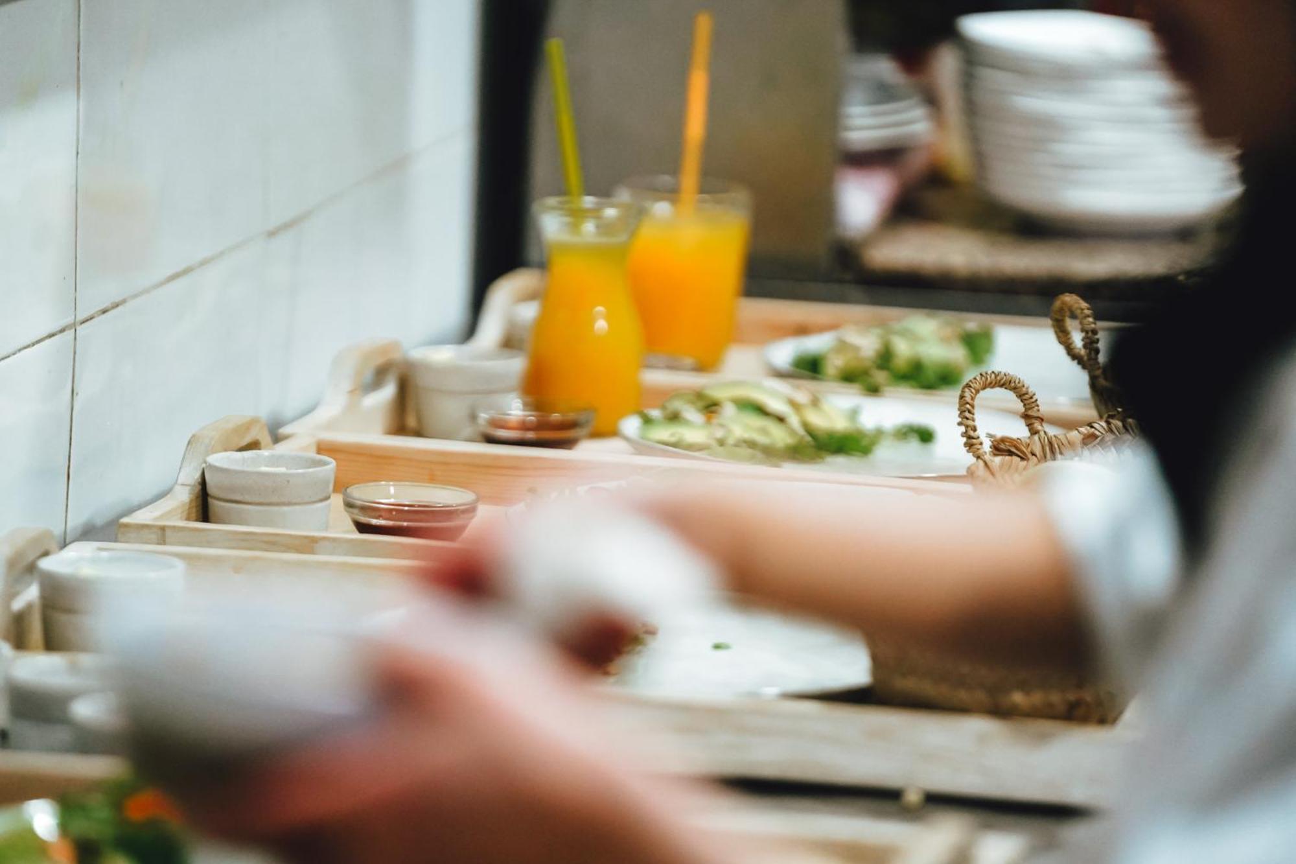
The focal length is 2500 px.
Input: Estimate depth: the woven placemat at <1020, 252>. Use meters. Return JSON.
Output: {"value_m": 2.074}
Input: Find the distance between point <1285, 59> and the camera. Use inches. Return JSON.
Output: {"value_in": 33.8}
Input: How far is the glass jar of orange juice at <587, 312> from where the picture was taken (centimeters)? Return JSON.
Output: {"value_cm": 153.8}
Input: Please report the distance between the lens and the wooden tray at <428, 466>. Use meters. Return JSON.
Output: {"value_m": 1.379}
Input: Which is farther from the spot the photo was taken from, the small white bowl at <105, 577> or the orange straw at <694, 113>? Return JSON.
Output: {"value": "orange straw"}
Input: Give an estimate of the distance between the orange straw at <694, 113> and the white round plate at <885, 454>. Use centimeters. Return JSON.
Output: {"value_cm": 32.8}
